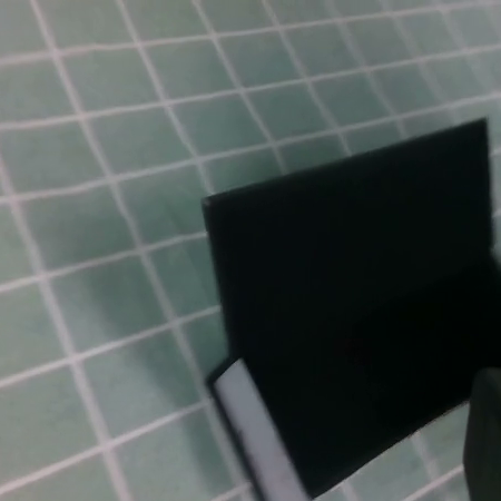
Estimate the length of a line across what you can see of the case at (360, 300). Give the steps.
True span ≈ 12.2 cm
Endpoints: (322, 166), (400, 439)
Apparent span = √((400 - 322)² + (439 - 166)²) = 284 px
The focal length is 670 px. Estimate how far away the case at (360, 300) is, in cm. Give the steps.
Distance = focal length × true span / apparent span = 670 × 12.2 / 284 = 28.8 cm
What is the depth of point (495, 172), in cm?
44.0
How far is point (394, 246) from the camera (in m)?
0.313
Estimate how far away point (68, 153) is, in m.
0.331
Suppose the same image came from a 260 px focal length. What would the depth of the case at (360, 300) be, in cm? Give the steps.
Distance = focal length × true span / apparent span = 260 × 12.2 / 284 = 11.2 cm
